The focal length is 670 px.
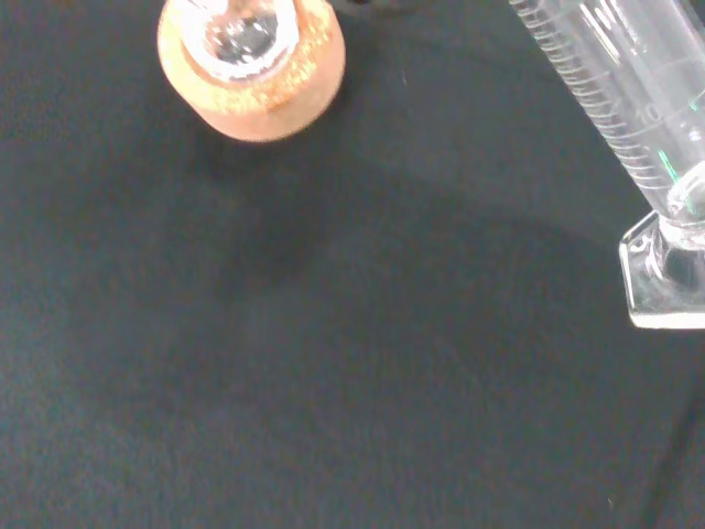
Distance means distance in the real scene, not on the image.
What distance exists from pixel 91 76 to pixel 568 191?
23.6 centimetres

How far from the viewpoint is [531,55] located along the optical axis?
301mm

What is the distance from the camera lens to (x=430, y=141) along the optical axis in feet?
0.99

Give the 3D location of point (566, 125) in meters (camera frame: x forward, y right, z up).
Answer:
(0.291, 0.091, 0.061)

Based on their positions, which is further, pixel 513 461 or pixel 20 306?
pixel 20 306

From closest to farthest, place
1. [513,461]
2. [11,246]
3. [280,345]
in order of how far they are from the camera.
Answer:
[513,461] → [280,345] → [11,246]

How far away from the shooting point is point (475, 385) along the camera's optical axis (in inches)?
10.80

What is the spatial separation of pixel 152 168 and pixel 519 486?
216mm

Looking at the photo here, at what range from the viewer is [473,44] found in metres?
0.31

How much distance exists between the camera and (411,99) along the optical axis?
30.7 centimetres

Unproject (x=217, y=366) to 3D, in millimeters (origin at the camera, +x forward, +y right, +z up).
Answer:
(295, -60, -44)

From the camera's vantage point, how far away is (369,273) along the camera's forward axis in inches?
11.51

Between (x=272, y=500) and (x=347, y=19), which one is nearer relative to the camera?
(x=272, y=500)

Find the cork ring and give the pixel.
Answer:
[251, 68]

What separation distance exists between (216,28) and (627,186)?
0.598 ft

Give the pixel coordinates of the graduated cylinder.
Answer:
[618, 100]

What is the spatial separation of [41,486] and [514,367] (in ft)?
0.69

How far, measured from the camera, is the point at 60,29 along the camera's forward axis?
1.143ft

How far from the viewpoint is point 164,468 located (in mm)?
289
